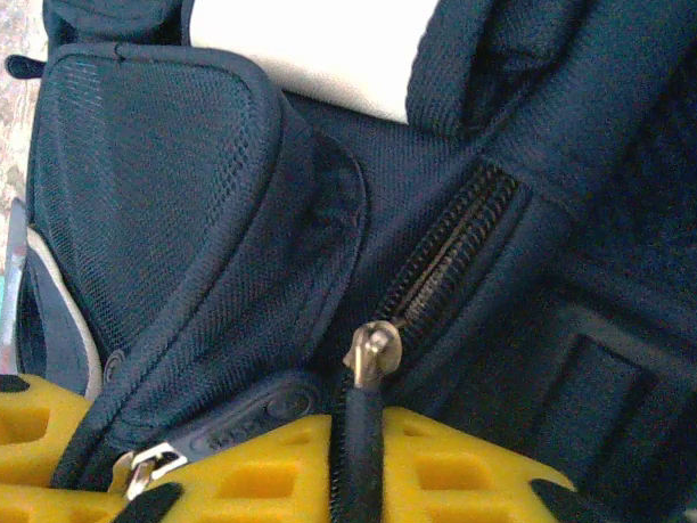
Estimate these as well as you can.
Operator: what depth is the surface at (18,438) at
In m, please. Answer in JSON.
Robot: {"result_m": 0.098}
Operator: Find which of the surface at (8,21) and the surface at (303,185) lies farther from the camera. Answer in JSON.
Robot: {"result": "surface at (8,21)"}
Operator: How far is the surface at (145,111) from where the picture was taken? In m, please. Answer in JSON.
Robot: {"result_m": 0.131}
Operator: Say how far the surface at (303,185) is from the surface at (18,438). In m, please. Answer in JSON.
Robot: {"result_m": 0.084}
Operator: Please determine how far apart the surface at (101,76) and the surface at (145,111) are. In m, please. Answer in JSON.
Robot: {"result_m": 0.044}
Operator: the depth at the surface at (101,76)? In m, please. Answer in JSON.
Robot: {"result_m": 0.157}
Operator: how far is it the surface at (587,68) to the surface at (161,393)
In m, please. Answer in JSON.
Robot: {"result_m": 0.096}
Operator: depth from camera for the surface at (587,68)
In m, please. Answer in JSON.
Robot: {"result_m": 0.078}
